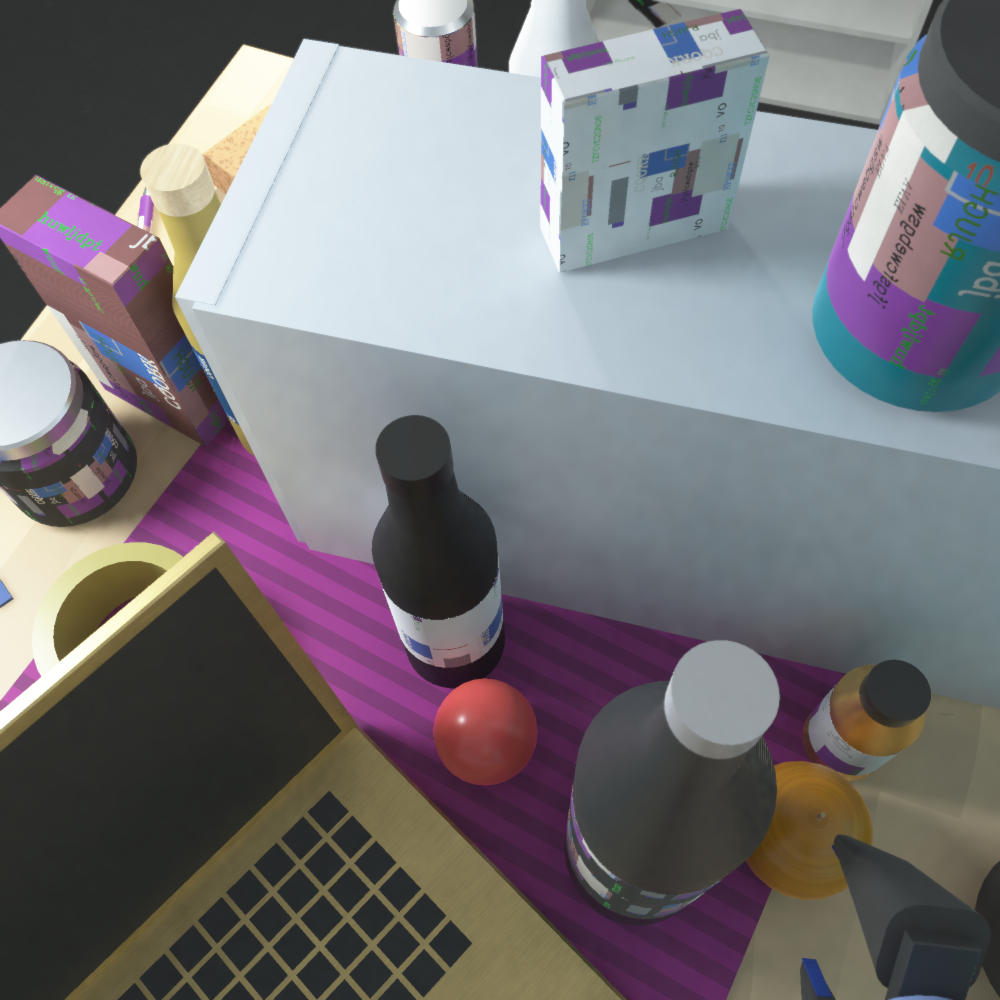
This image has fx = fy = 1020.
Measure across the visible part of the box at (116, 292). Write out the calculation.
Actual span ~ 18.8 cm
Edge pixels: (36, 175), (215, 435)
Span in the image = sqrt((215 - 36)**2 + (435 - 175)**2) = 316 px
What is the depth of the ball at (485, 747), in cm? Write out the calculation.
Actual span ~ 5.4 cm
Edge pixels: (485, 679), (485, 784)
Span in the image = 784 - 679 = 105 px
Distance from the camera = focal length * actual span / span in the image = 1020 * 5.4 / 105 = 52.5 cm
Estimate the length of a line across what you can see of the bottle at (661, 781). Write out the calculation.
Actual span ~ 7.4 cm
Edge pixels: (574, 779), (776, 785)
Span in the image = sqrt((776 - 574)**2 + (785 - 779)**2) = 202 px
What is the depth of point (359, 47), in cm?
176.6
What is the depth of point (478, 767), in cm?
53.2
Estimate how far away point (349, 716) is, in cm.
56.6
